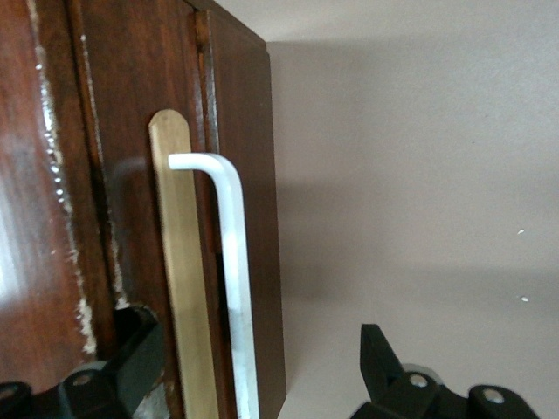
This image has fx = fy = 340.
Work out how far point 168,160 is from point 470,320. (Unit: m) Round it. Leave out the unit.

0.27

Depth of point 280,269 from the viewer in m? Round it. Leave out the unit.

0.32

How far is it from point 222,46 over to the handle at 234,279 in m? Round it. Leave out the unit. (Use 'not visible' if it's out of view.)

0.14

